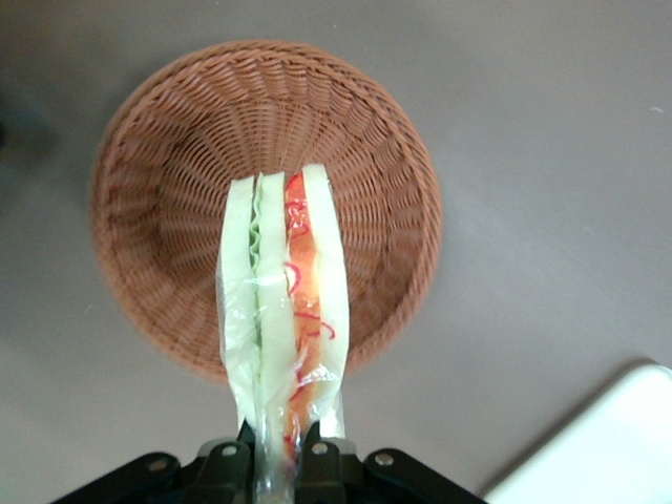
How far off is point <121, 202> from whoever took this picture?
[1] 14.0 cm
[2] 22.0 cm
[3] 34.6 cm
[3] 34.6 cm
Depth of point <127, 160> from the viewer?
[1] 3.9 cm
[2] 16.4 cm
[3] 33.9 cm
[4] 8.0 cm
[3] 33.9 cm
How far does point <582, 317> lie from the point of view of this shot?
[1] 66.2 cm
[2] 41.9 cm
[2] 41.9 cm
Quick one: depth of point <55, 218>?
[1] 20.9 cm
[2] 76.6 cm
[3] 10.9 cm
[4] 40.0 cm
[4] 40.0 cm
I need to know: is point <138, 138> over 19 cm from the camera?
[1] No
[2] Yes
[2] Yes
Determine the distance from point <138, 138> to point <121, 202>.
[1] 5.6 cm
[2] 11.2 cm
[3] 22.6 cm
[1] 5.6 cm
